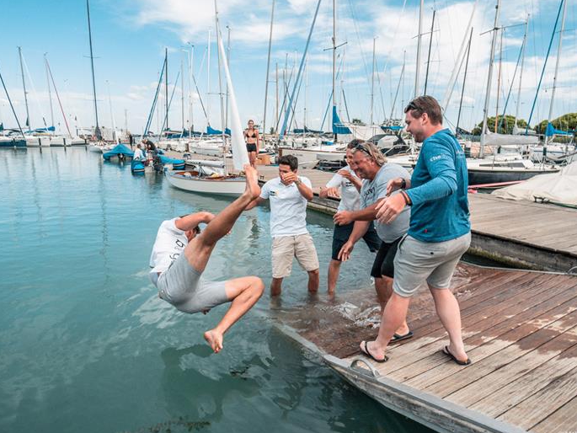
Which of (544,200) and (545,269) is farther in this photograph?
(544,200)

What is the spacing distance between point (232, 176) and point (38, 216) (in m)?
7.95

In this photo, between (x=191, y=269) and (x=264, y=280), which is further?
(x=264, y=280)

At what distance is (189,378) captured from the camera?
13.9 feet

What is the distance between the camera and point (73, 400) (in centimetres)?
404

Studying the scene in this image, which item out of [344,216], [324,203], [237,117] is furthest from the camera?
[324,203]

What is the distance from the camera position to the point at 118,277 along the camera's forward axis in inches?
312

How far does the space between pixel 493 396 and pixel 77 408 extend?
12.7 ft

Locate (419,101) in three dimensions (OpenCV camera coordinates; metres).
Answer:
(1.05, -0.92, 2.98)

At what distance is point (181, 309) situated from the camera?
3784mm

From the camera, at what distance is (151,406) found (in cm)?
384

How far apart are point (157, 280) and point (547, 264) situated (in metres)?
7.28

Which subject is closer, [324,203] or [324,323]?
[324,323]

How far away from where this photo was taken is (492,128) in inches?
2175

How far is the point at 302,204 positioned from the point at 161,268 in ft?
7.64

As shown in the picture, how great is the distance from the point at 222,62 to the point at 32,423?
3.84 meters

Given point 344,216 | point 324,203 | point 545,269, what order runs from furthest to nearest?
point 324,203 > point 545,269 > point 344,216

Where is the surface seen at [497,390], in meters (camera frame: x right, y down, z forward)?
(1.66, 1.38, 2.94)

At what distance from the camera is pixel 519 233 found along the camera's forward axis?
8.33m

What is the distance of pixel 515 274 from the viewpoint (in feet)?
19.5

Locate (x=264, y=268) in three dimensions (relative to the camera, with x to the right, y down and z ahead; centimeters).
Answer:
(-51, 113, 833)

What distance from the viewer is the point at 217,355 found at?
15.3 feet

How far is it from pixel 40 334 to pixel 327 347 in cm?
423
